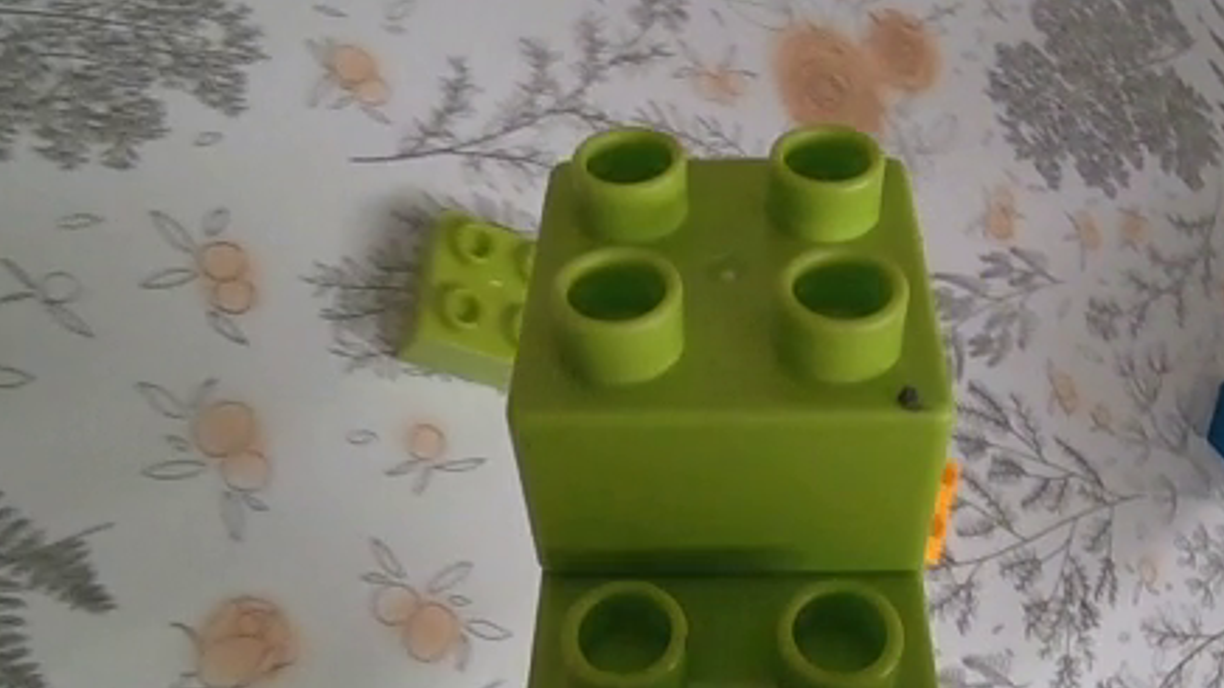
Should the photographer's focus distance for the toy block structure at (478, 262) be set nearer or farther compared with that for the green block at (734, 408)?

farther

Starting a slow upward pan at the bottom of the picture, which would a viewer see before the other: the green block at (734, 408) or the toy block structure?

the green block

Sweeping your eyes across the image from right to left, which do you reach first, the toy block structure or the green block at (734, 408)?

the green block

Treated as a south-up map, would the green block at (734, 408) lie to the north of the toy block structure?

yes

